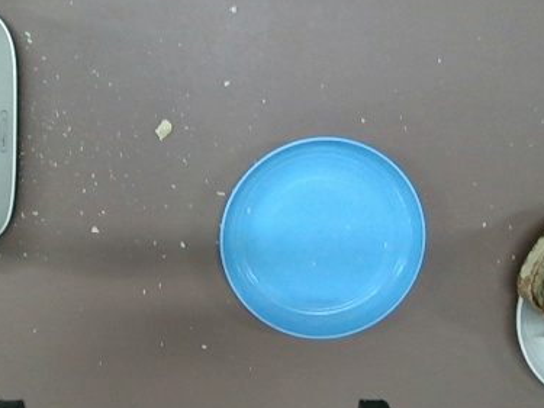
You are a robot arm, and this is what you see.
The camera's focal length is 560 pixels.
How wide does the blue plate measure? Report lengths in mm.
about 197 millimetres

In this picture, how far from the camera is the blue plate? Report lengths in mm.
about 557 millimetres

